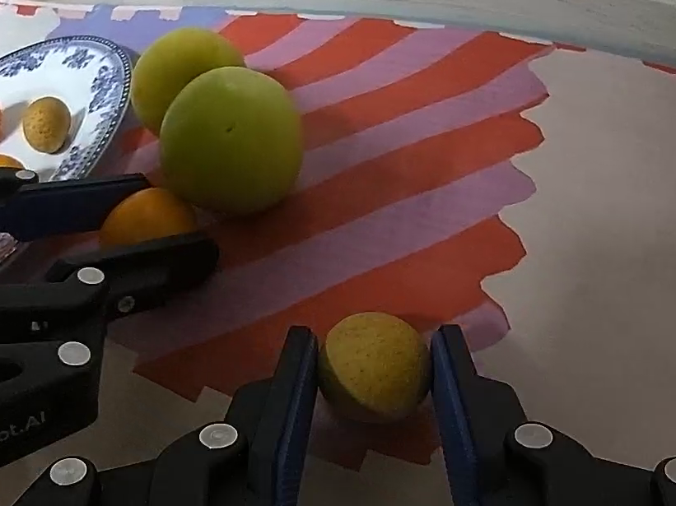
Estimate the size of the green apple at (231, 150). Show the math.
True span ≈ 4.8 cm
Endpoints: (231, 67), (231, 213)
Span in the image = 213 - 67 = 146 px
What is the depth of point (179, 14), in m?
0.27
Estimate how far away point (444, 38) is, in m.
0.23
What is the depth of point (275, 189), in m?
0.16
